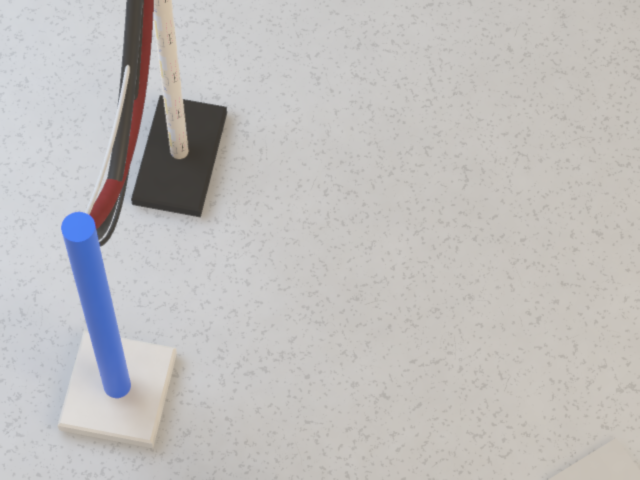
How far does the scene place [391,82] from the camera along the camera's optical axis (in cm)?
153.6

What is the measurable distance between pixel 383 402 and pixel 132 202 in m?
0.275

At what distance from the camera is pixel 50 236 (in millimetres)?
1465

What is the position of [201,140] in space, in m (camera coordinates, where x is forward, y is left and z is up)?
(1.490, 0.102, 0.086)

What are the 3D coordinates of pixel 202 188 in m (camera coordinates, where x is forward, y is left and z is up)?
(1.470, 0.100, 0.044)

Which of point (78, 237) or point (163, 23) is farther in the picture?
point (163, 23)

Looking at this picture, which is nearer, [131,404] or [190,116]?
[131,404]

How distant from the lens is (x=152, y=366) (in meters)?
1.398

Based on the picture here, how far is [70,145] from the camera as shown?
1.504 meters

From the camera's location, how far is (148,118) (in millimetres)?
1517

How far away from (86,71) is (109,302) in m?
0.364

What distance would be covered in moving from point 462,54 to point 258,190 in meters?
0.228

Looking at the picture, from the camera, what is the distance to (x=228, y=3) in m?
1.571

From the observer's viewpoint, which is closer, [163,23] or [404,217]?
[163,23]

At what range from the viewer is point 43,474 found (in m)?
1.372

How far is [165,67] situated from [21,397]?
0.293m

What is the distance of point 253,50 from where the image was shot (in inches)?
60.99

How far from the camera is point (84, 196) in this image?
148.2 centimetres

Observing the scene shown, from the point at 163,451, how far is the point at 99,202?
0.893 ft

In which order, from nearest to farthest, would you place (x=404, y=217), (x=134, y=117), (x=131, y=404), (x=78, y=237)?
(x=78, y=237) < (x=134, y=117) < (x=131, y=404) < (x=404, y=217)

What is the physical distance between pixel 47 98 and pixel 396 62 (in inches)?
12.23

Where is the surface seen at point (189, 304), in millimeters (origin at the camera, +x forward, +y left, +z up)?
(1439, 108, -54)

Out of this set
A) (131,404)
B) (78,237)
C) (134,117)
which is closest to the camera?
(78,237)
